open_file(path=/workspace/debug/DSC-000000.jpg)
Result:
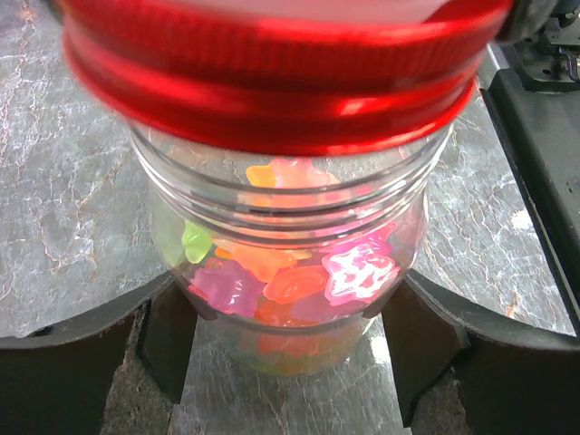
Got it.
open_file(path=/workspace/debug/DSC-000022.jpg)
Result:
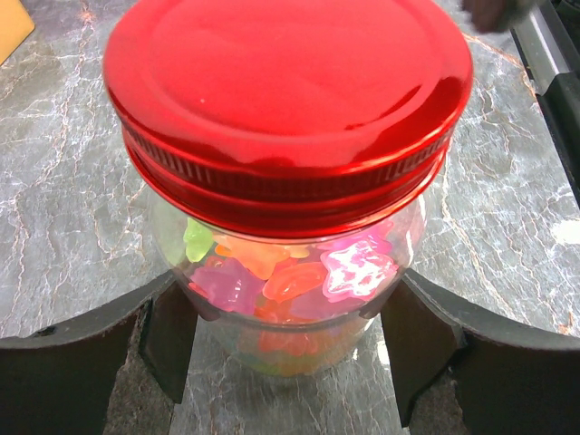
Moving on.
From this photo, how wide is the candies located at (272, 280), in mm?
13 millimetres.
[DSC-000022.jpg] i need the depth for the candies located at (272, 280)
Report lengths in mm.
69 millimetres.
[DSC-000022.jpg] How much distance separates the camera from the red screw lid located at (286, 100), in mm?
53 millimetres.
